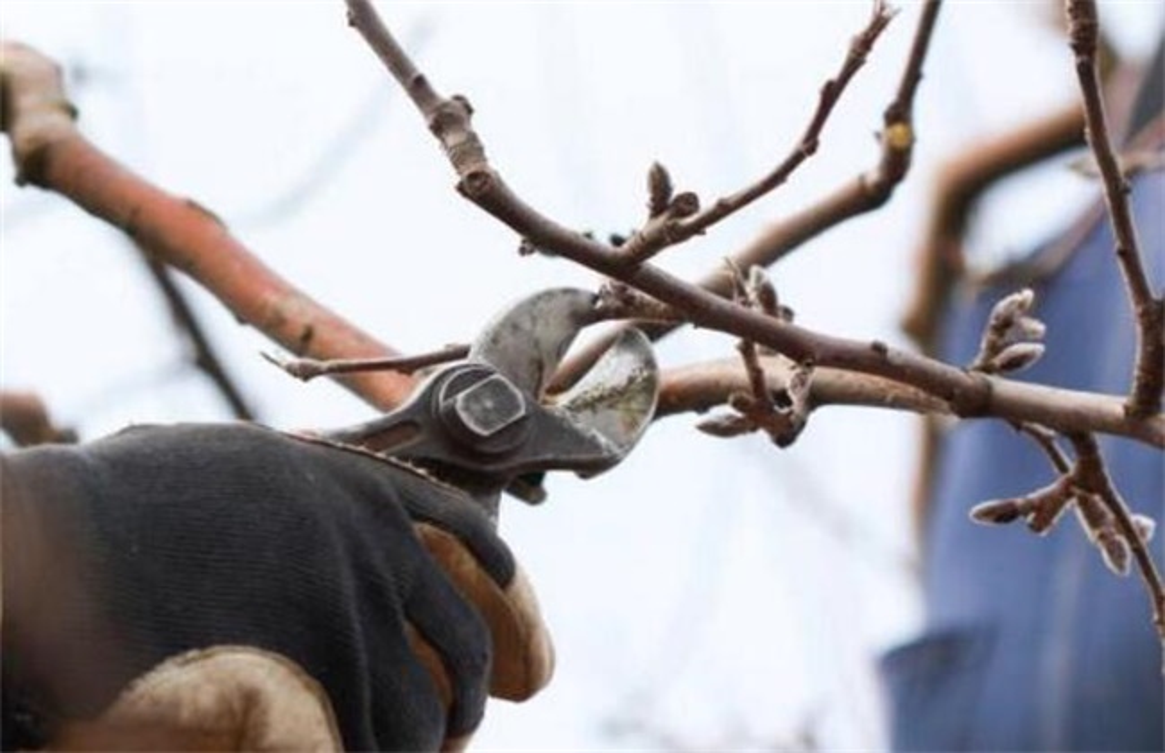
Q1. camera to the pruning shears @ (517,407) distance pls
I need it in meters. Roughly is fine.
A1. 1.11 m

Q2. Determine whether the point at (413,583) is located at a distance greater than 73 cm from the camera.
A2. yep

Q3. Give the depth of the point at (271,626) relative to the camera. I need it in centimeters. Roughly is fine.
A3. 102 cm

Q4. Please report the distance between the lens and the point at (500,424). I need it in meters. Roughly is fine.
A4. 1.10 m

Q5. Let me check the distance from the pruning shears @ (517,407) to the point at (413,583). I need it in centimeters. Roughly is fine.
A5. 7 cm

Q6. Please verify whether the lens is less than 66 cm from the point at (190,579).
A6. nope

